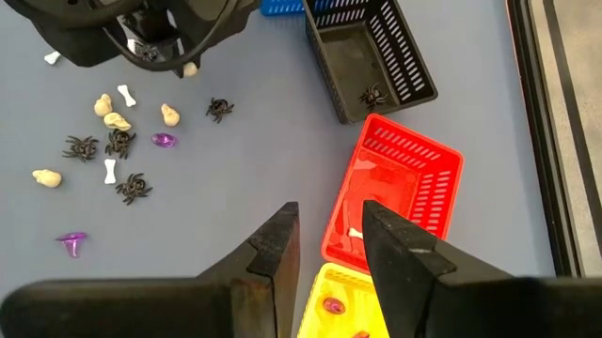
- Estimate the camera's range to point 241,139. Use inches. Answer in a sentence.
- Measured from the camera, point 241,139 is 13.3in away.
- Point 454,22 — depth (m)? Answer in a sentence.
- Looking through the camera, point 454,22 is about 0.434m away.
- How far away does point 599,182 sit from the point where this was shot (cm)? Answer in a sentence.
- The camera is separated from point 599,182 by 142.1cm.
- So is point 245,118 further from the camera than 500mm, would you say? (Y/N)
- N.
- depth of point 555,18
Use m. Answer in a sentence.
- The distance between the lens and point 555,18 is 1.618m.
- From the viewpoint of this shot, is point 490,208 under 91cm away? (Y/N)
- Y.
